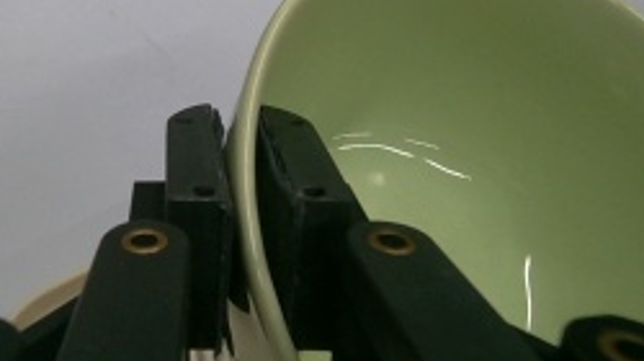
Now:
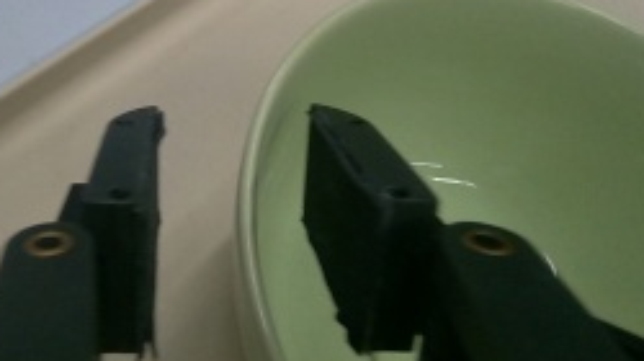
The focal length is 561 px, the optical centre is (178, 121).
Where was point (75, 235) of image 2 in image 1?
on the gripper
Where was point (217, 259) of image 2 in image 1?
hidden
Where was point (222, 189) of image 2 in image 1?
hidden
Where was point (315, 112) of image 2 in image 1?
on the gripper
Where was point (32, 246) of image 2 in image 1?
on the gripper
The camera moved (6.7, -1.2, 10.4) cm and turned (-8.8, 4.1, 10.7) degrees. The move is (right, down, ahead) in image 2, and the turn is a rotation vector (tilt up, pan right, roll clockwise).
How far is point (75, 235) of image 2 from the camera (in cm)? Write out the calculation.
Match in image 1: it moves with the camera, so can't triangulate
Depth ≈ 7.2 cm
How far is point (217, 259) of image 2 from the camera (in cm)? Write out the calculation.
Match in image 1: hidden, so can't triangulate
Depth ≈ 14.9 cm
